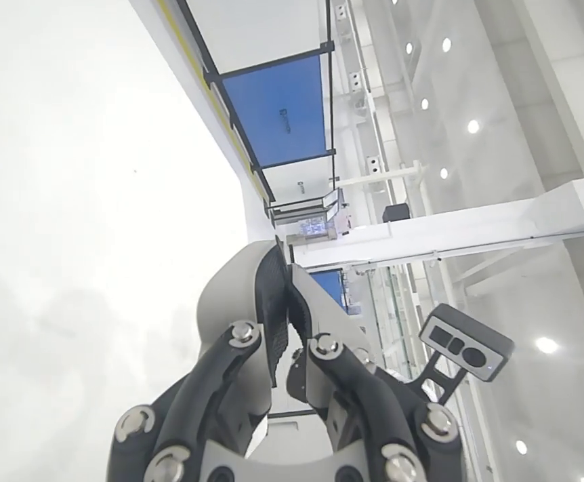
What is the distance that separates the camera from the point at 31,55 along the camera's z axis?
0.214 m

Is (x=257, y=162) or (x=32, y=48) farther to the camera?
(x=257, y=162)

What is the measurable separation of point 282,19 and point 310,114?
84.2cm

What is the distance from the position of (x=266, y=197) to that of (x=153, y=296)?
12.092ft

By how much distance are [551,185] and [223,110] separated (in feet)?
12.113

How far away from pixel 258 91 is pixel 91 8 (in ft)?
7.973

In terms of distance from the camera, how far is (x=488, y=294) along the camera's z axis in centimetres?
459.9

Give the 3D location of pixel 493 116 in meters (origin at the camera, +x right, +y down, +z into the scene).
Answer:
(2.602, -1.602, 4.122)

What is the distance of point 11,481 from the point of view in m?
0.142

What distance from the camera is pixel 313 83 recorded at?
98.28 inches

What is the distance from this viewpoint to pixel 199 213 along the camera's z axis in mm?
471

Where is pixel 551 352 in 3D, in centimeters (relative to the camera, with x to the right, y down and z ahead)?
(310.4, 133.1, 359.7)

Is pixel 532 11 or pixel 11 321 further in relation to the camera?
pixel 532 11

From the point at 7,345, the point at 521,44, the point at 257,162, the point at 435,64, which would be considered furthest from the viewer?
the point at 435,64

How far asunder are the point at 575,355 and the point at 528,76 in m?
3.212

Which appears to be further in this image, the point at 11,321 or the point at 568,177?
the point at 568,177

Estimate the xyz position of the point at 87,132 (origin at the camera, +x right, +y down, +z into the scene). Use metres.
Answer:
(-0.171, -0.090, 0.258)

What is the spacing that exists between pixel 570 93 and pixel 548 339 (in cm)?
272.1

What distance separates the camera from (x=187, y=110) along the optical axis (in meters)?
0.486

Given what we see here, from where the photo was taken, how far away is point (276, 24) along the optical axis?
6.736ft

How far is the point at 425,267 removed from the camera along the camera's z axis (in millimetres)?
5235

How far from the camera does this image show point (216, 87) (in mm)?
2438

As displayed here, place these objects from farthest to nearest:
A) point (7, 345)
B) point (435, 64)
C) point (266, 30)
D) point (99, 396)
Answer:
point (435, 64), point (266, 30), point (99, 396), point (7, 345)
